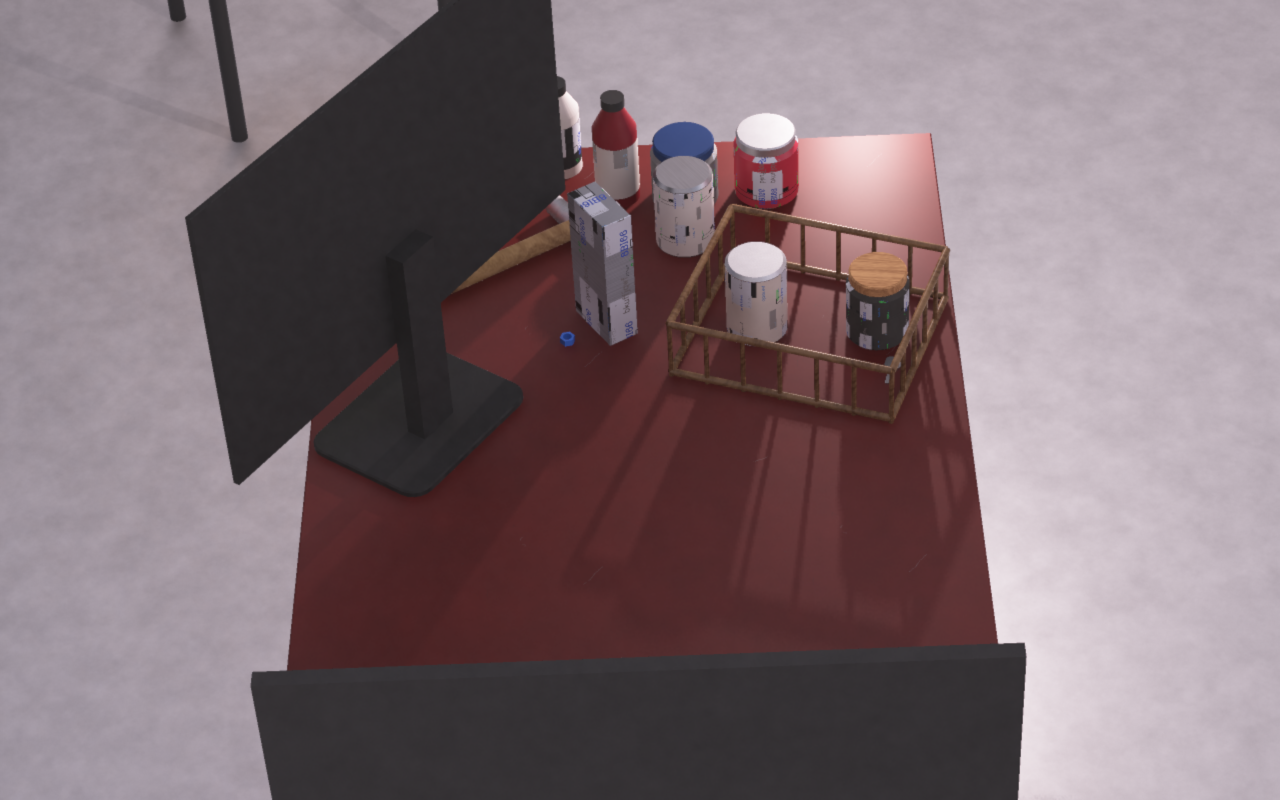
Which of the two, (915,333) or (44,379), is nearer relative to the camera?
(915,333)

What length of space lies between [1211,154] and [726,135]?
2.597 ft

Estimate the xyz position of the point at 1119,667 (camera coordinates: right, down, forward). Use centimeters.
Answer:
(65.3, 36.4, 421.8)

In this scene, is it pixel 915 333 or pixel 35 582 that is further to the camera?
pixel 35 582

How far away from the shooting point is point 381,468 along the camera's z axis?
3.607 metres

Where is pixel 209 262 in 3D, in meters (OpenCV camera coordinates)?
(-0.444, -0.142, 3.197)

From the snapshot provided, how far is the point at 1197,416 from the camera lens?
457.7cm

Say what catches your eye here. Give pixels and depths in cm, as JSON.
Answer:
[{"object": "jar", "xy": [877, 301], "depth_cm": 367.7}, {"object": "box", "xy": [602, 263], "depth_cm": 368.0}]

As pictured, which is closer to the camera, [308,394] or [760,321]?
[308,394]

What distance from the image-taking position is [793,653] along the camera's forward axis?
3192mm

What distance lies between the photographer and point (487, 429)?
11.969 feet

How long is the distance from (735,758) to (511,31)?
87.0 centimetres

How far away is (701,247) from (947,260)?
12.58 inches

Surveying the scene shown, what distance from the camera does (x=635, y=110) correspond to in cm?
518.5

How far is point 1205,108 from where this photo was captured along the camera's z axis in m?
5.122

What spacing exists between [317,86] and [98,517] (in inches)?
41.70

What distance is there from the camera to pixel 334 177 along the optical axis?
131.11 inches

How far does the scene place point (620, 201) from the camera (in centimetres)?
395.0
